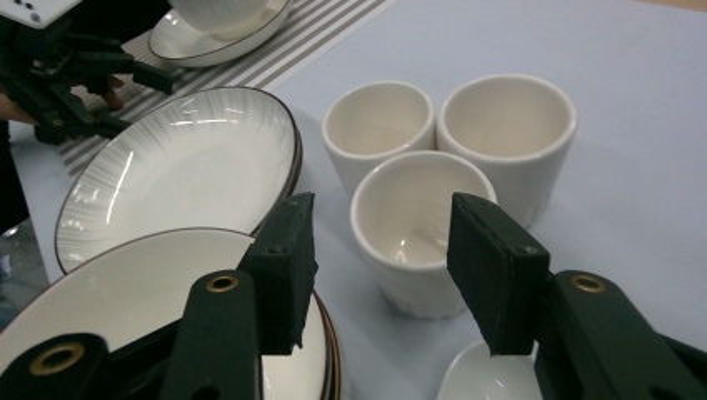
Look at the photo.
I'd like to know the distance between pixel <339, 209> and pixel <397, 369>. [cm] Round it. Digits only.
11
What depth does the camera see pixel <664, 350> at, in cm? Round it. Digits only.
5
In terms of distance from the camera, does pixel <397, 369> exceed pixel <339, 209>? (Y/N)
N
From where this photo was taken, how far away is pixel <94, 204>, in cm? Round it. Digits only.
27
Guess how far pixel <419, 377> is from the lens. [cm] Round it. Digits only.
18
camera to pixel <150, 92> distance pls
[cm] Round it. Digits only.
41
